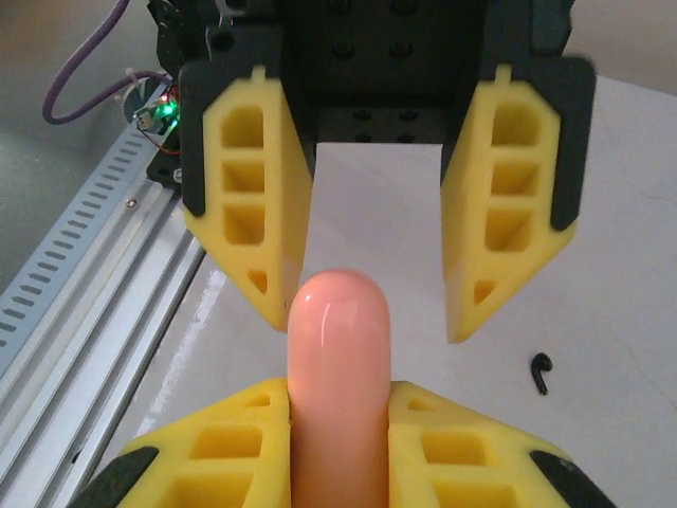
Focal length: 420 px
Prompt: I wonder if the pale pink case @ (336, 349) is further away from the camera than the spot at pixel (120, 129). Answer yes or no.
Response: No

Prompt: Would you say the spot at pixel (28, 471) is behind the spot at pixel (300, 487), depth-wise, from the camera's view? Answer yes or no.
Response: Yes

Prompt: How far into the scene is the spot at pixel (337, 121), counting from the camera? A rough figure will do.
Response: 14cm

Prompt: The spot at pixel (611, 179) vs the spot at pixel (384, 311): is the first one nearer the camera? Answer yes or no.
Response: No

